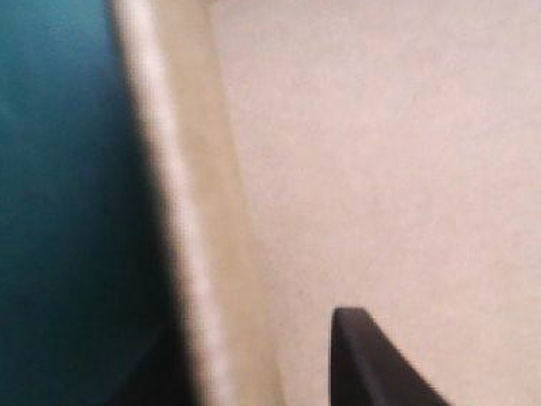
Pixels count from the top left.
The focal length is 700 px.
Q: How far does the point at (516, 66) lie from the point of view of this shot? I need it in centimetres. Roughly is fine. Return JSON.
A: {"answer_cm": 17}
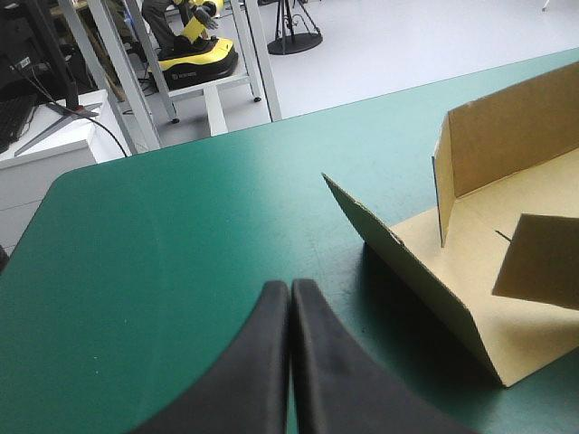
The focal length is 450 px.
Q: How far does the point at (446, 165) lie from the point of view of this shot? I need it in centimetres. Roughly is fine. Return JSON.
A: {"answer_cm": 39}
